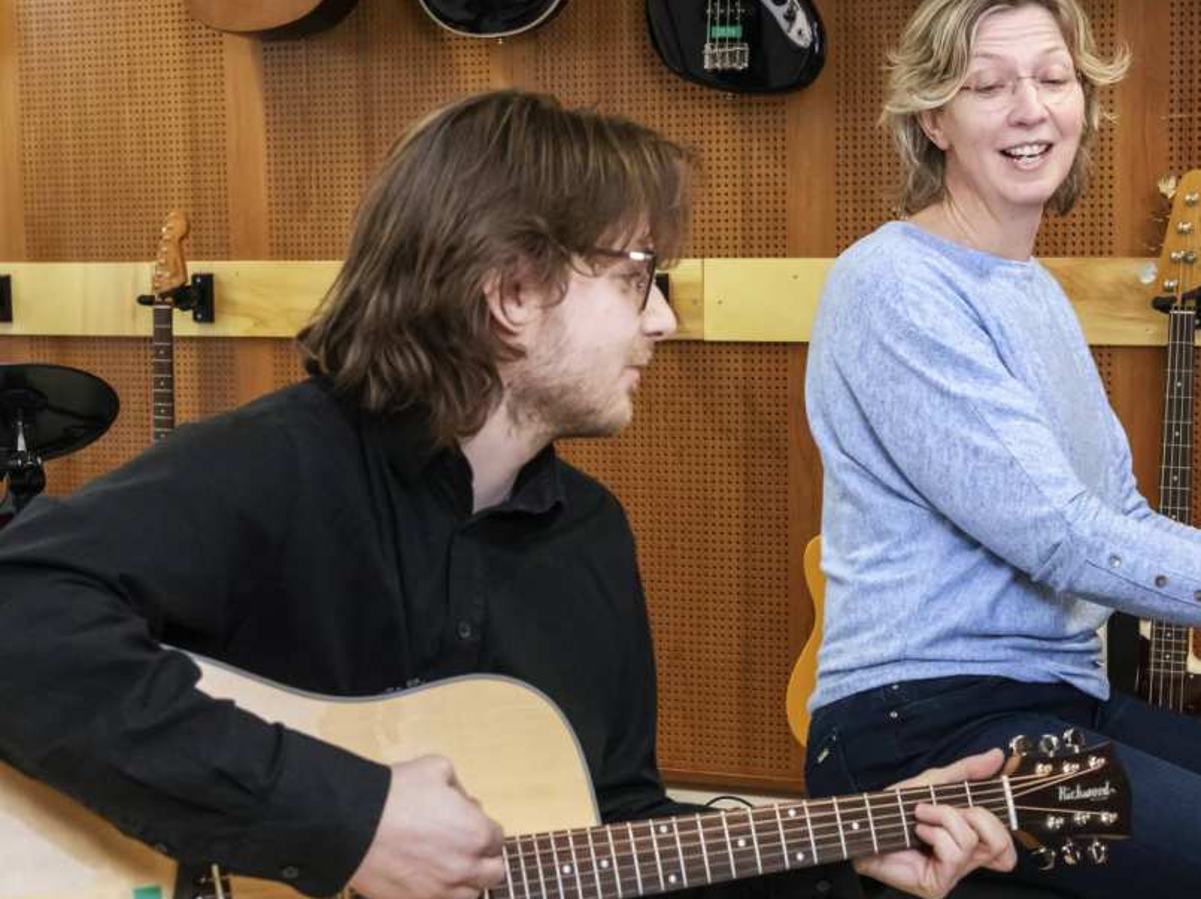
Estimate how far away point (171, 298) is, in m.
4.676
